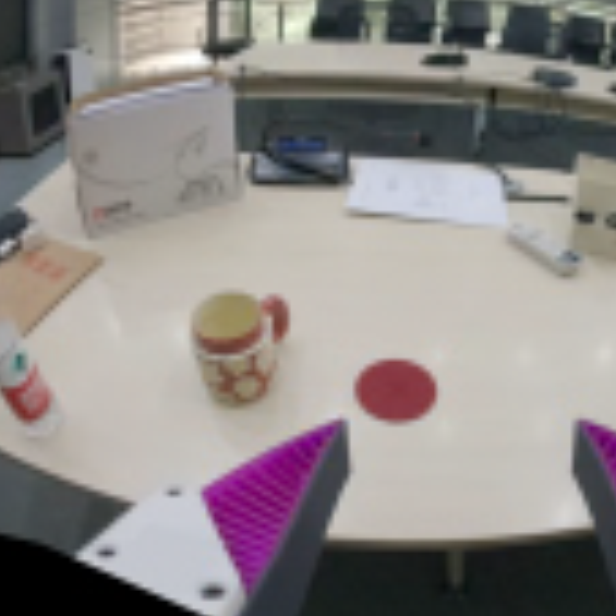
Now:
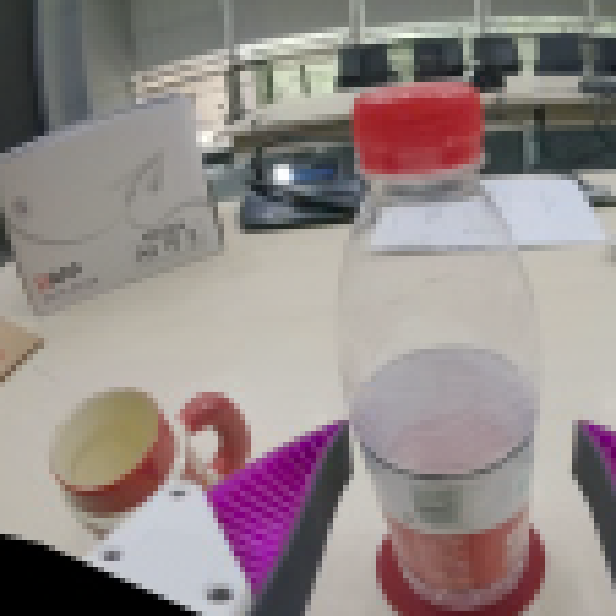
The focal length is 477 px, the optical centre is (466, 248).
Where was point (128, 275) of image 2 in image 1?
[167, 212]
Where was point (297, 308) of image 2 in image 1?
[300, 248]
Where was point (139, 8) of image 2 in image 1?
out of view
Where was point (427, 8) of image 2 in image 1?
out of view
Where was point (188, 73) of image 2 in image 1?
out of view
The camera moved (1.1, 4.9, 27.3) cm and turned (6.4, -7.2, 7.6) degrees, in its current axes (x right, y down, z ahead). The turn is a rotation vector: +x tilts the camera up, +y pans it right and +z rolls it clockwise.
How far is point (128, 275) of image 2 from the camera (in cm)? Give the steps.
In image 1: (167, 212)
Lens distortion: too large to triangulate
Depth by eye ≈ 51.1 cm
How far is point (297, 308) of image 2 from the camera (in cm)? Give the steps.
In image 1: (300, 248)
Lens distortion: too large to triangulate
Depth by eye ≈ 45.9 cm
